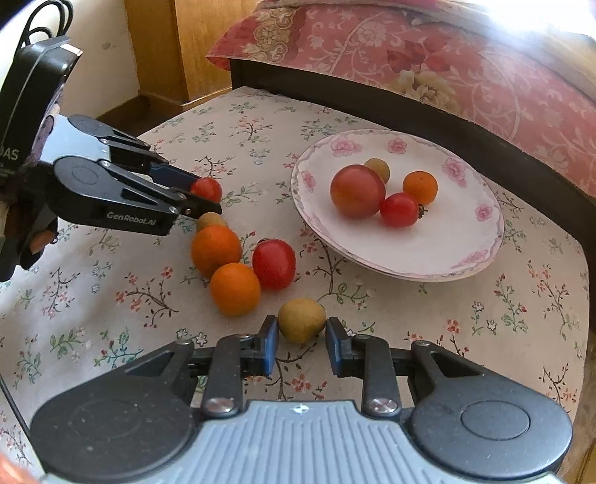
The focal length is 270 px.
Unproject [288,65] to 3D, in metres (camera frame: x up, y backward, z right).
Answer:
(0.293, -0.347, -0.017)

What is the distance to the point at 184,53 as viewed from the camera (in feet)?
1.938

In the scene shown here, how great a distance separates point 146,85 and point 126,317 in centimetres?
110.4

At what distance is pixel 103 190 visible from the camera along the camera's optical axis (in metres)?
0.120

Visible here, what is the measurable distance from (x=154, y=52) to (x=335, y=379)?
1.055m

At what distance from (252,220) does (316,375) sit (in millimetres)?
137

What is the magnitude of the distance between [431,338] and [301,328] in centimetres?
9.4

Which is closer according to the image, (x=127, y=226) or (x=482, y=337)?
(x=127, y=226)

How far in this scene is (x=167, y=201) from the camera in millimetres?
172

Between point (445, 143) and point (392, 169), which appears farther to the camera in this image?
point (445, 143)

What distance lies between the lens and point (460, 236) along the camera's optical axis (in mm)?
206

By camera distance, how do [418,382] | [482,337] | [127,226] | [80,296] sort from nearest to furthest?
[418,382] < [127,226] < [482,337] < [80,296]

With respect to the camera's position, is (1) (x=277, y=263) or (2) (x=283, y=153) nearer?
(1) (x=277, y=263)

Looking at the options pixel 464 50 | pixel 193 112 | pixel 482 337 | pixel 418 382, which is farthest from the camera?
pixel 193 112

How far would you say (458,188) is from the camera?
23.5 centimetres

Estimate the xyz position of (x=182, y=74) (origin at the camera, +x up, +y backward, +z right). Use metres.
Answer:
(0.553, -0.644, -0.351)

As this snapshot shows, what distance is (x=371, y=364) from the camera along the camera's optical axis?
0.258ft

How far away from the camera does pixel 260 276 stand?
18.0 cm

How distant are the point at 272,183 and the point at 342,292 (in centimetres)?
13.1

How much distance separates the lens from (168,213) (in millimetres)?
157

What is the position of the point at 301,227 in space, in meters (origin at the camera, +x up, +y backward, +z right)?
(0.026, -0.228, 0.001)

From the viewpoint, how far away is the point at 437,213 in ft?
0.736

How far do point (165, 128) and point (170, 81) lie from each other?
58.2 cm
